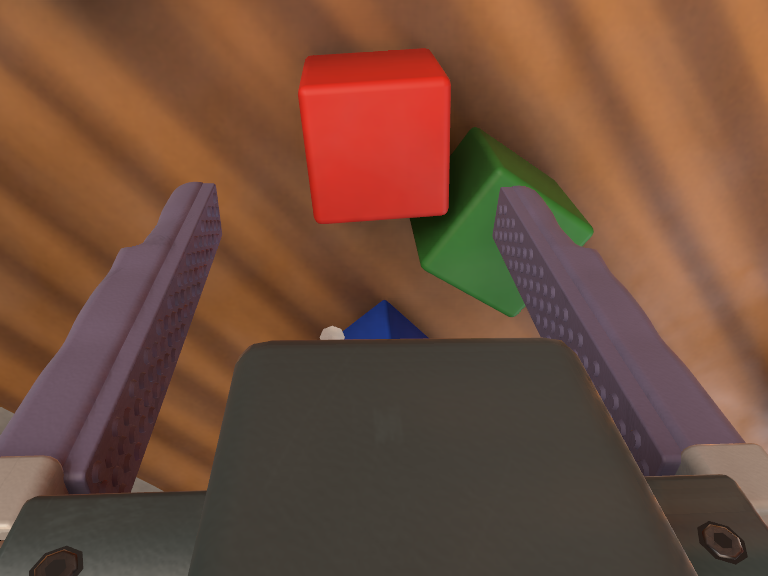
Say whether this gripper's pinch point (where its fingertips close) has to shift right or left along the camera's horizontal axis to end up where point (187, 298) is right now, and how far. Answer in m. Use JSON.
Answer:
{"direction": "left", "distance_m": 0.037}

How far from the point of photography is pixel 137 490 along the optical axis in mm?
1791

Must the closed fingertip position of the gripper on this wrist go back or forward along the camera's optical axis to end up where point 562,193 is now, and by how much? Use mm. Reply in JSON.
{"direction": "forward", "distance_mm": 71}

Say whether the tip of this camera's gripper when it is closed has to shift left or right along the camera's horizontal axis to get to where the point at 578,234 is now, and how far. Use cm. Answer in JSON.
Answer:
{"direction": "right", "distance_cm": 8.1}

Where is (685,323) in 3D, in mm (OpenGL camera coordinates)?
(166, -20, -311)

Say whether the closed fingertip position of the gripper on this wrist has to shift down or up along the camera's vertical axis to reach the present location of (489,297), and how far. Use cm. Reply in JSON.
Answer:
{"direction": "down", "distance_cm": 2.7}

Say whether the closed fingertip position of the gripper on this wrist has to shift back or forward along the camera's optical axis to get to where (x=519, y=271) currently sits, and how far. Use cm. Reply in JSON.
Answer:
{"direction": "back", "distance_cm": 2.1}

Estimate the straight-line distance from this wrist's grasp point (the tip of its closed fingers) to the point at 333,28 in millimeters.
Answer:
92

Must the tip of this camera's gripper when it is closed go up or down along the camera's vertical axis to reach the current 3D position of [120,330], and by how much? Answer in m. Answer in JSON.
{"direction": "down", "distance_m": 0.030}

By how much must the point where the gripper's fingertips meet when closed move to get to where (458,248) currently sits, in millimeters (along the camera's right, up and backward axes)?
(35, -8, -49)

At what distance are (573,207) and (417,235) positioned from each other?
0.208 ft

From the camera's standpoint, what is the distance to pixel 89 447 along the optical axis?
0.08 m

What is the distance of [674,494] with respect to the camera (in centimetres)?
6.5

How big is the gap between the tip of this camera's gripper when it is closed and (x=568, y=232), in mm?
91

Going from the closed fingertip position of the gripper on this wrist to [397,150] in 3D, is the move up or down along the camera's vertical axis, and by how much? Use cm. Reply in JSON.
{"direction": "up", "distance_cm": 2.4}

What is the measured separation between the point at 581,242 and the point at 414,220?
0.231ft

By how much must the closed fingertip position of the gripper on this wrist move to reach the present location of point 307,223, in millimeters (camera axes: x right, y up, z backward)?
(-28, 7, -95)

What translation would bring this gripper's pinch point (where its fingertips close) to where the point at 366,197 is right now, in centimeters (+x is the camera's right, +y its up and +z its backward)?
(0.1, 0.9, -3.5)

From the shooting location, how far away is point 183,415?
0.32 meters

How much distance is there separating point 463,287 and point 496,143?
62 mm
